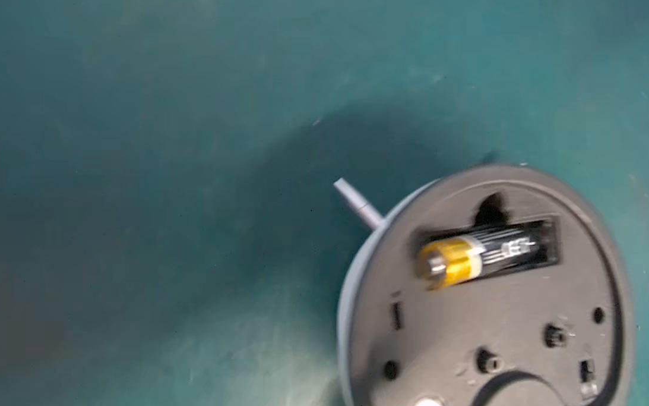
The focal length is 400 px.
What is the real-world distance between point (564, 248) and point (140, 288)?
15.7cm

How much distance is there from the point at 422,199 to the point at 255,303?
0.264 ft

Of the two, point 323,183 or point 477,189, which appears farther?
point 323,183

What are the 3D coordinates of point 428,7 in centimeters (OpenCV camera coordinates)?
(4.9, -8.4, 18.3)

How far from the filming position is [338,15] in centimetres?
17.6

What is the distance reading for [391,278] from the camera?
4.79 inches

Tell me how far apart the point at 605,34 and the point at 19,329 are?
0.289 metres

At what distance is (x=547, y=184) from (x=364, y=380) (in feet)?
0.293

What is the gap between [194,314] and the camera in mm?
162

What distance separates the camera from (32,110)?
15.8cm

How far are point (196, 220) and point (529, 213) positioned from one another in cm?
12.5

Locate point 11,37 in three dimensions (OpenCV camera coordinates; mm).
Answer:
(-101, -51, 158)

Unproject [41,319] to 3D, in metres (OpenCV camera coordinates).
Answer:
(-0.094, 0.038, 0.155)

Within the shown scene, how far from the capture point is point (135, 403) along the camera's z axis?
0.158 m

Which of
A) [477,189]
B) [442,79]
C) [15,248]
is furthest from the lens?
[442,79]

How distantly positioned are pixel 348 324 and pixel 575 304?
0.086m

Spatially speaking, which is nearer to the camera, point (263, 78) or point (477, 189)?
point (477, 189)

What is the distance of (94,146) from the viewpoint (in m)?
0.160

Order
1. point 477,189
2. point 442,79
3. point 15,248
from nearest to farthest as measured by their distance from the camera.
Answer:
point 477,189, point 15,248, point 442,79

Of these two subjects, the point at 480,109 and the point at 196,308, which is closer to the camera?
the point at 196,308

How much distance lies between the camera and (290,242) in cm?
16.9

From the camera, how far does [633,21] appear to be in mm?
203

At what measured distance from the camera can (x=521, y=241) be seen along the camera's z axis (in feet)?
0.427
